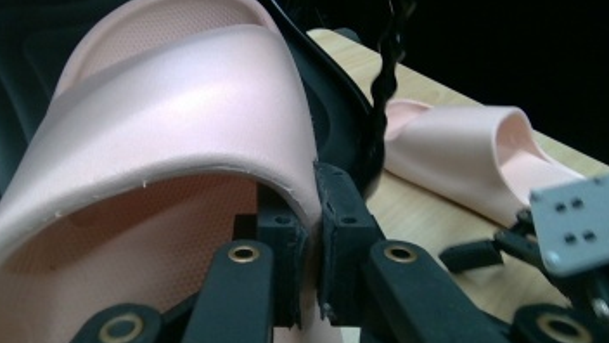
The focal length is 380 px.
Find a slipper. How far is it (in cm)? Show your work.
Pixel: (464, 151)
Endpoints: (456, 201), (500, 107)
Apparent size = √((500 − 456)² + (201 − 107)²) = 104 px
True size ≈ 9.1 cm
Distance from the camera = focal length × true size / apparent size = 380 × 9.1 / 104 = 33.2 cm
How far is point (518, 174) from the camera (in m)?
0.338
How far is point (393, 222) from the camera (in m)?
0.340
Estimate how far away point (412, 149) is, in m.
0.357
